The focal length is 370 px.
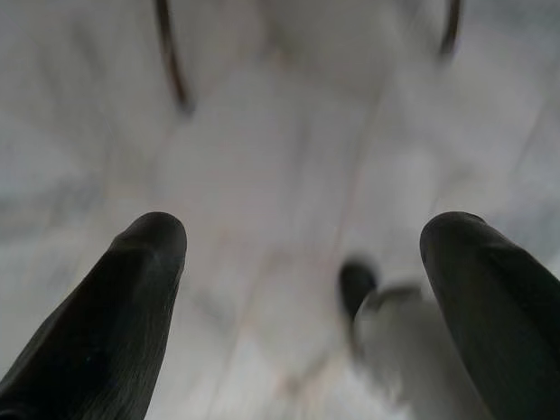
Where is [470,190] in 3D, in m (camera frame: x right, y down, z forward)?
(0.334, -0.035, 0.638)

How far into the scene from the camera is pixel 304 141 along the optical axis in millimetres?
648

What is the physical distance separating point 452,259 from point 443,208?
600mm

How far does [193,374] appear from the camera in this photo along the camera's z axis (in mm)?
636

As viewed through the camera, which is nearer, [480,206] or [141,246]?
[141,246]

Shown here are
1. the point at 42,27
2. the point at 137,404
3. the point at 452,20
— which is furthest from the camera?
the point at 42,27

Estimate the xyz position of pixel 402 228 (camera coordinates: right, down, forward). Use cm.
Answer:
(21.3, 3.1, 63.3)

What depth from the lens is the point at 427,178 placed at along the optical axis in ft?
2.092

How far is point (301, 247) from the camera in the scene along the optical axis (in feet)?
2.090

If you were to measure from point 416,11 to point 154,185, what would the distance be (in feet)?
1.900

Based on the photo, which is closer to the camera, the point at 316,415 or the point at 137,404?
the point at 137,404

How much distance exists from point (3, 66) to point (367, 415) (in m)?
1.092

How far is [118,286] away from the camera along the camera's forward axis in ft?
0.218

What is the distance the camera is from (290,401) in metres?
0.627

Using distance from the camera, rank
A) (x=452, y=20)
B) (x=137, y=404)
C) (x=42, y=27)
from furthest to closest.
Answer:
1. (x=42, y=27)
2. (x=452, y=20)
3. (x=137, y=404)

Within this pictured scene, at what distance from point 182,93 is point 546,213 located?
67.7 centimetres

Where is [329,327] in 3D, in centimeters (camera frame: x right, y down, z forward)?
(8.5, 20.3, 62.9)

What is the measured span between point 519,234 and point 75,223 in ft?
2.611

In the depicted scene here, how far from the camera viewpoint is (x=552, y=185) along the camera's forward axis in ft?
2.087

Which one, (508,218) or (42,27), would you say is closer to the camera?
(508,218)

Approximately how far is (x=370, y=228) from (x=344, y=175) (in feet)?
0.335

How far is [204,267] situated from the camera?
64.1cm

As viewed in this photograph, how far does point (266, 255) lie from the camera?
638 millimetres
